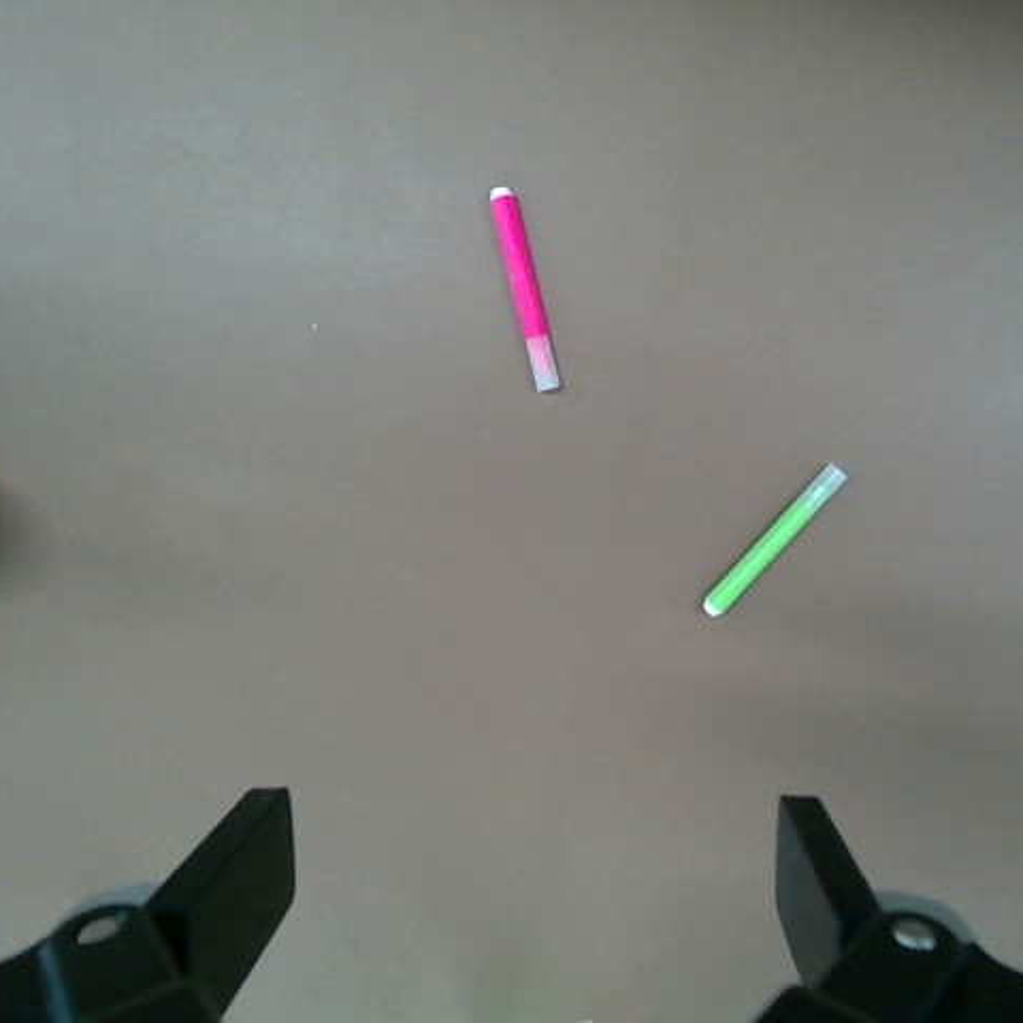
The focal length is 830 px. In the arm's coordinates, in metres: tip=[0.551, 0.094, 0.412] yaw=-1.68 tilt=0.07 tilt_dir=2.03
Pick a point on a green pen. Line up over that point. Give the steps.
Green pen: pixel (827, 484)
Going straight down, the gripper lands at: (611, 509)
Error right in the picture ≈ 0.145 m
Error up in the picture ≈ 0.018 m
Picture right, in the arm's axes = (cos(yaw), sin(yaw)) = (cos(-1.68), sin(-1.68)) = (-0.109, -0.994)
Picture up, in the arm's axes = (-sin(yaw), cos(yaw)) = (0.994, -0.109)
Move = error right * picture right + error up * picture up = 0.145 * (-0.109, -0.994) + 0.018 * (0.994, -0.109) = (0.002, -0.146) m
Goal = tip + move = (0.551, 0.094) + (0.002, -0.146) = (0.553, -0.052) m
Length of the move = sqrt(0.002^2 + (-0.146)^2) = 0.146 m
Lined up already (within 0.02 m)? 0.146 >= 0.02, so no
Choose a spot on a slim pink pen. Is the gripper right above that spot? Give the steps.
Slim pink pen: pixel (510, 224)
Going straight down, the gripper lands at: (611, 509)
Error right in the picture ≈ -0.063 m
Error up in the picture ≈ 0.188 m
Picture right, in the arm's axes = (cos(yaw), sin(yaw)) = (cos(-1.68), sin(-1.68)) = (-0.109, -0.994)
Picture up, in the arm's axes = (-sin(yaw), cos(yaw)) = (0.994, -0.109)
Move = error right * picture right + error up * picture up = -0.063 * (-0.109, -0.994) + 0.188 * (0.994, -0.109) = (0.194, 0.042) m
Goal = tip + move = (0.551, 0.094) + (0.194, 0.042) = (0.745, 0.136) m
Length of the move = sqrt(0.194^2 + 0.042^2) = 0.198 m
Lined up (within 0.02 m)? 0.198 >= 0.02, so no
